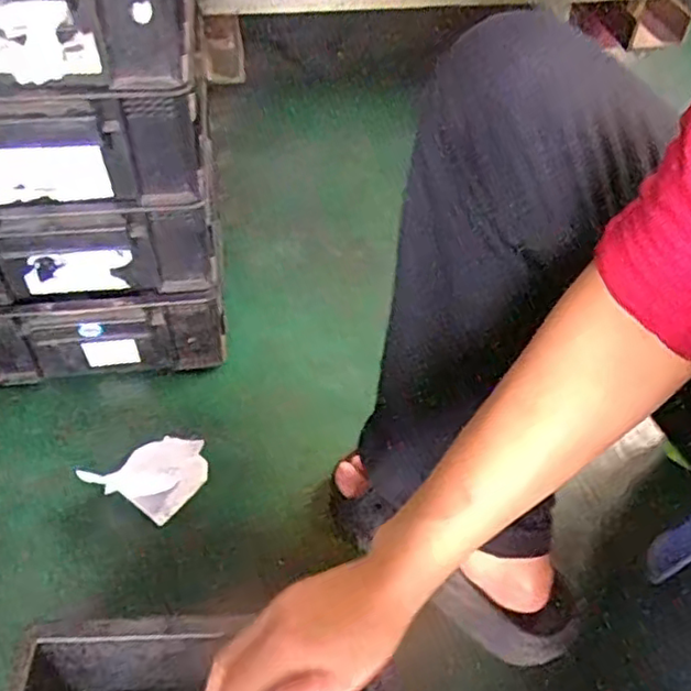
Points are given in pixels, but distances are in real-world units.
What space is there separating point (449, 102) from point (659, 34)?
1.138 ft

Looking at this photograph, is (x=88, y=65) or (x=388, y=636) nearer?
(x=388, y=636)

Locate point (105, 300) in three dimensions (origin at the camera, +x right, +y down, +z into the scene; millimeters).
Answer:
(-223, -41, 648)

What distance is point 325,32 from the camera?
3.212ft

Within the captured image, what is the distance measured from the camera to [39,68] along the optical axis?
1.589ft

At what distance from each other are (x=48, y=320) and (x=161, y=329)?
10.4 cm

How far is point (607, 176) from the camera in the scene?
3.862 feet

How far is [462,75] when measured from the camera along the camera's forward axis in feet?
3.463

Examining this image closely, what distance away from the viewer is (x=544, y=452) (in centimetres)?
38.3

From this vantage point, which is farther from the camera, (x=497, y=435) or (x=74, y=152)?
(x=74, y=152)

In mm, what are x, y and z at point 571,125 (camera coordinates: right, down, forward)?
(376, -365, 1138)

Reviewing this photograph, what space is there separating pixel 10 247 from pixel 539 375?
1.472 feet

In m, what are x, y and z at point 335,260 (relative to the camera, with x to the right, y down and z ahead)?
(-0.018, -0.149, 1.207)

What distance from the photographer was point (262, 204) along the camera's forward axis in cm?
104.4

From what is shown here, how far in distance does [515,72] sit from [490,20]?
0.310 feet

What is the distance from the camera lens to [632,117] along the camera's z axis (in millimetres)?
1136

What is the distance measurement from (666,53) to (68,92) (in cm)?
96.4

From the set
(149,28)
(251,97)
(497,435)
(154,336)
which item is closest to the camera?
(497,435)

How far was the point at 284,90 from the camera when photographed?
3.282 feet

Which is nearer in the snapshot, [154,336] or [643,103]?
[154,336]

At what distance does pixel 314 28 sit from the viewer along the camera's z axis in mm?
961

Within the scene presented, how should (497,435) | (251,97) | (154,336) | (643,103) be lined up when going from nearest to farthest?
1. (497,435)
2. (154,336)
3. (251,97)
4. (643,103)

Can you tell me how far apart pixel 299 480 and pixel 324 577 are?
1.442ft
